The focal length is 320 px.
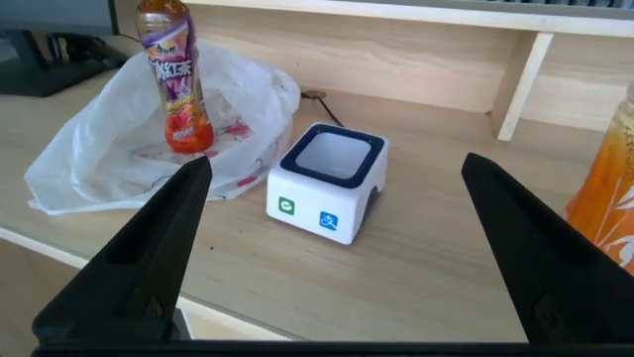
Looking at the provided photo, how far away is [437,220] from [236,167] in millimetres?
237

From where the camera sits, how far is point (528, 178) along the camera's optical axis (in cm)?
43.0

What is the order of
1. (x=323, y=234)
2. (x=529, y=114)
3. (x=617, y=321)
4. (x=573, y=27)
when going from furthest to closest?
(x=529, y=114) > (x=573, y=27) > (x=323, y=234) > (x=617, y=321)

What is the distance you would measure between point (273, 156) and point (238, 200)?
7.6cm

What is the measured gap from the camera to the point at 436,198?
0.39 m

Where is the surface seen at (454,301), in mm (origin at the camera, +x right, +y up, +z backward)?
(123, -104, -283)

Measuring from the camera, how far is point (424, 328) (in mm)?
264

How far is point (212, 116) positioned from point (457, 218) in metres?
0.40

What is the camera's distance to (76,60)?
2.628ft

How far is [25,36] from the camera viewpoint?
0.69 metres

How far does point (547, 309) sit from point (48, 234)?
423mm

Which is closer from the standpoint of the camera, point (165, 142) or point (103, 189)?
point (103, 189)

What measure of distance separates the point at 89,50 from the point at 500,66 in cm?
89.9

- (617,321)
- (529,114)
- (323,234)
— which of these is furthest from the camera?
(529,114)

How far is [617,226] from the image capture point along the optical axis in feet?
0.77

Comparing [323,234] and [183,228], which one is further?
[323,234]

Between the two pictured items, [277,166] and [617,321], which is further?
[277,166]

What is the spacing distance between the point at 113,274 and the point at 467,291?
11.65 inches

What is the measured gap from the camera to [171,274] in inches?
3.41

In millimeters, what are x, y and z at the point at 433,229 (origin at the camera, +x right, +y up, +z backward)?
(130, -52, -352)

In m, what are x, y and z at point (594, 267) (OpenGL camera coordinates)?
(0.062, -0.019, -0.072)

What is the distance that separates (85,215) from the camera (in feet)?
1.20

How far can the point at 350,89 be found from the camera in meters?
0.67
